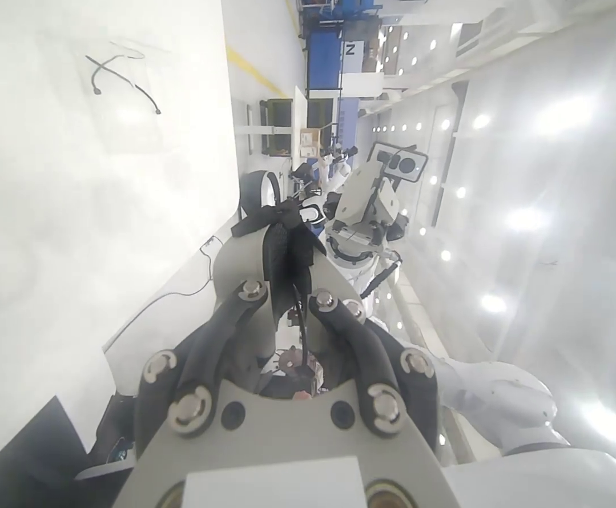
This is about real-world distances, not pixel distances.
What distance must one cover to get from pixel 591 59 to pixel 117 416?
5.804 m

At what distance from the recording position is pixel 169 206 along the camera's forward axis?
335 millimetres

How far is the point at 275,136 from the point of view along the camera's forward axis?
2737 millimetres

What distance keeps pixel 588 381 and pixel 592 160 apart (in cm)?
270.0

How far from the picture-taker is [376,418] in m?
0.063

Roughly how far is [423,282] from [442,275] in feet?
1.523

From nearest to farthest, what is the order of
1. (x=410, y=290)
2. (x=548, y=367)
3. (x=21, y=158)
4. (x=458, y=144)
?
(x=21, y=158) < (x=548, y=367) < (x=458, y=144) < (x=410, y=290)

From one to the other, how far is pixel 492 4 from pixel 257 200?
5608 millimetres

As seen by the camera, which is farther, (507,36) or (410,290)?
(410,290)

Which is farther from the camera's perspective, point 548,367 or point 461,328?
point 461,328

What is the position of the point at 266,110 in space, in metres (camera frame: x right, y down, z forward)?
(-0.472, -1.609, 2.683)

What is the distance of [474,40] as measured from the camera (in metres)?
4.500

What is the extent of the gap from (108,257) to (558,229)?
4993 mm

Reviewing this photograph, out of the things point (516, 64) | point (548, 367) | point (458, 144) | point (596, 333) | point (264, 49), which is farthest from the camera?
point (458, 144)

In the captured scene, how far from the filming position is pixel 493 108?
4.557 meters

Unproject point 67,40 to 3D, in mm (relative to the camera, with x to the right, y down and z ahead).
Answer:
(-192, -170, 179)

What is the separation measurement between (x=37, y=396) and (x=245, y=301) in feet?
0.752

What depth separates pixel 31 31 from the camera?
15.5 centimetres

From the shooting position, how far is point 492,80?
180.34 inches

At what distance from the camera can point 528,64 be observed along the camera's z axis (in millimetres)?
4031

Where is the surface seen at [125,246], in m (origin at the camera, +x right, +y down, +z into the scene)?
(-0.198, -0.010, 0.264)

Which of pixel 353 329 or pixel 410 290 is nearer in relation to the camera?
pixel 353 329

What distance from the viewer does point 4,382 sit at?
6.70 inches
